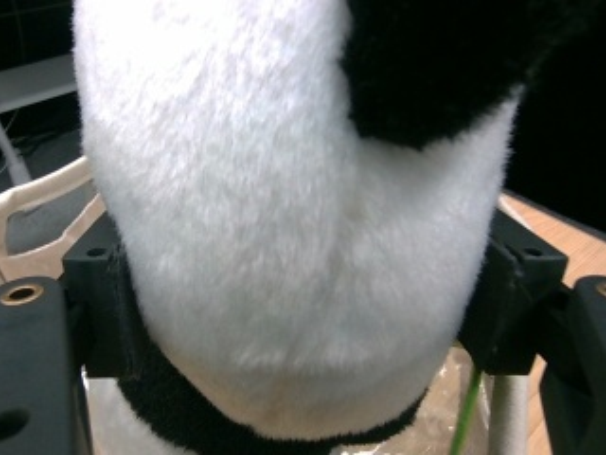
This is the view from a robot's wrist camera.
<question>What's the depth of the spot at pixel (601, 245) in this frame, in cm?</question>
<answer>Depth: 43.4 centimetres.</answer>
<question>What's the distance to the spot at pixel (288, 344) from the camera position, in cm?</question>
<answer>Estimated at 6.4 centimetres.</answer>
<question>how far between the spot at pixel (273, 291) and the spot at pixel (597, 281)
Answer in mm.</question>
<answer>roughly 58 millimetres</answer>
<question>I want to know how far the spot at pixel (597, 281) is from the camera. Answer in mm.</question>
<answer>It's roughly 76 millimetres from the lens.</answer>
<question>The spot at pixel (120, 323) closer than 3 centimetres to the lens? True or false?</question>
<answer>False</answer>
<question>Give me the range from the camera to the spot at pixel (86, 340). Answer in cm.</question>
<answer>It's roughly 7.3 centimetres from the lens.</answer>
